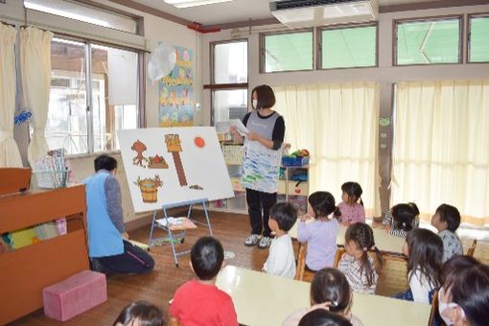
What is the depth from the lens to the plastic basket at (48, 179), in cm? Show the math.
Edges: (34, 177), (68, 177)
Actual size across the view ≈ 26.5 cm
Apparent size = 68 - 34 = 34 px
Focal length ≈ 410 px
Depth = focal length × actual size / apparent size = 410 × 26.5 / 34 = 319.6 cm
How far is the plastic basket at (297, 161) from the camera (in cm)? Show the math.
Edges: (281, 160), (309, 161)
Actual size across the view ≈ 37.1 cm
Apparent size = √((309 - 281)² + (161 - 160)²) = 28 px
Depth = focal length × actual size / apparent size = 410 × 37.1 / 28 = 543.2 cm
